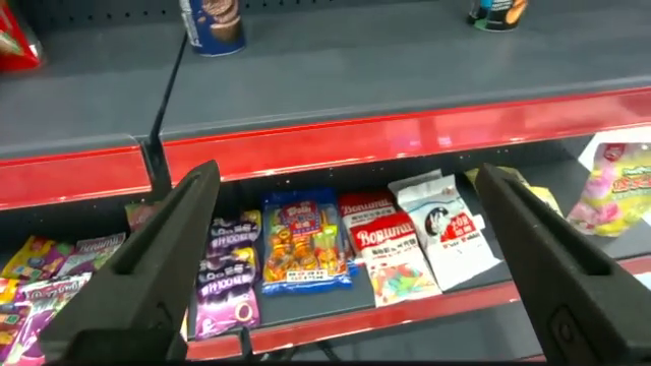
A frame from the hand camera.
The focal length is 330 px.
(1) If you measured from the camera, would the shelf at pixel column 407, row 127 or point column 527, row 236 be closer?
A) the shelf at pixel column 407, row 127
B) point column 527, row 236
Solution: B
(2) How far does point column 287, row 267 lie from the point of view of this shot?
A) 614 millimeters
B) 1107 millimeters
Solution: A
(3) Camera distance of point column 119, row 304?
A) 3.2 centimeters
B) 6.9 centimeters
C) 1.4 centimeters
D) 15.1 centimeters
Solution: B
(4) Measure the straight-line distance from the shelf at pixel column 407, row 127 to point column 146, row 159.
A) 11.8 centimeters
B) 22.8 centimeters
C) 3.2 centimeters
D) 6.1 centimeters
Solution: B
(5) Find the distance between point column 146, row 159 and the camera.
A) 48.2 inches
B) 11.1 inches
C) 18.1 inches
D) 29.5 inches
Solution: B
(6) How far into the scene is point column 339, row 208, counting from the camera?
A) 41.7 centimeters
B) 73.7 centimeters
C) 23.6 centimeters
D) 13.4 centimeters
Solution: B
